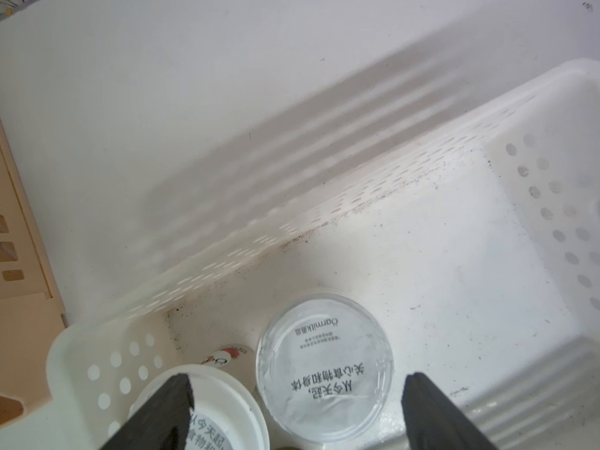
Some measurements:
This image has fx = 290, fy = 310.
> is the gripper right of the white perforated basket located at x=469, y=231
No
> How far does the arm still need to advance before the fingertips are even with the white perforated basket? Tell me briefly.
Looks like 118mm.
